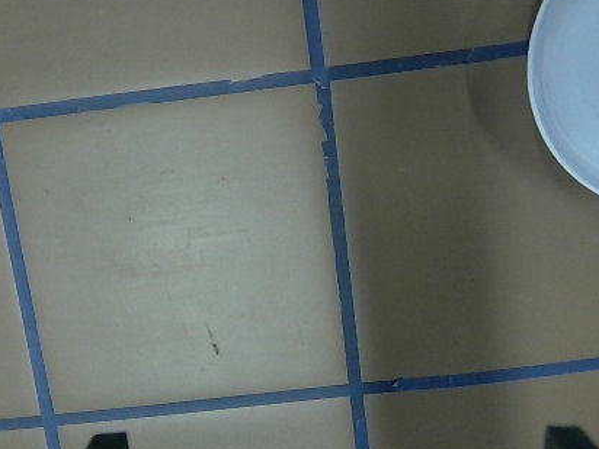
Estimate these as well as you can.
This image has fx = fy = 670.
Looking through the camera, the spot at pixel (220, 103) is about 47.4 centimetres away.
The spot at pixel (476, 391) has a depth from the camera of 52.3 centimetres.
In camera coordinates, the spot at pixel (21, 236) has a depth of 49.6 centimetres.
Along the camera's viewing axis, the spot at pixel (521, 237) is 49.7 centimetres out.
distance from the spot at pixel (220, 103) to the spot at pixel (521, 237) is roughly 23.8 centimetres
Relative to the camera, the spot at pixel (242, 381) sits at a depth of 52.2 centimetres.
